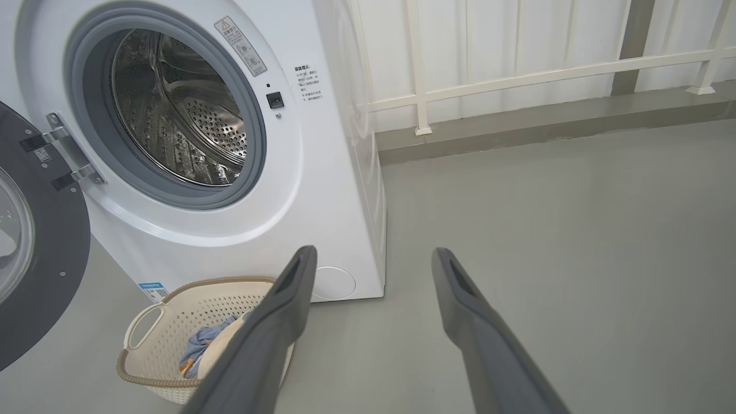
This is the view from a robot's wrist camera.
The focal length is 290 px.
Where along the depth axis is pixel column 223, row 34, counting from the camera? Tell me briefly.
Looks like 38 centimetres.
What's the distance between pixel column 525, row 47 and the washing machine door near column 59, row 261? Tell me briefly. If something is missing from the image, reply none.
Around 145 centimetres, point to point.
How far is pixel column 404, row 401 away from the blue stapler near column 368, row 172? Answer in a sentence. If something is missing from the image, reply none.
none
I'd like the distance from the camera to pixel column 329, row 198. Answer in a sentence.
I'd estimate 49 centimetres.
